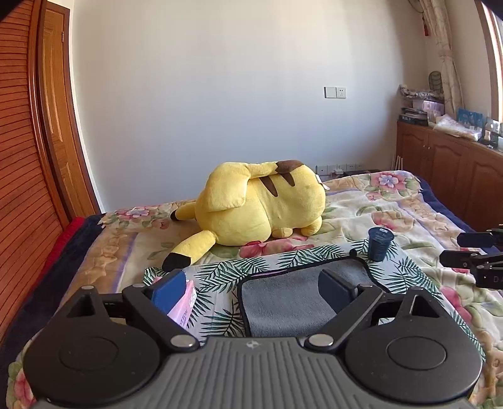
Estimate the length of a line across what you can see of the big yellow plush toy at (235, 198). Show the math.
Actual size ≈ 23.0 cm
Opposite edges: (226, 162), (247, 242)
Size in pixels = √((247 - 226)² + (242 - 162)²) = 83 px
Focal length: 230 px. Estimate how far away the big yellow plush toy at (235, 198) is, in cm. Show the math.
Distance = focal length × actual size / size in pixels = 230 × 23.0 / 83 = 63.7 cm
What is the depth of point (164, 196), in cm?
167.6
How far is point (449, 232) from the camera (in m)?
0.589
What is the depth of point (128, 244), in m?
0.663
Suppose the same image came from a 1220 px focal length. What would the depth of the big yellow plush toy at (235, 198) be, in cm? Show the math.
Distance = focal length × actual size / size in pixels = 1220 × 23.0 / 83 = 338.1 cm
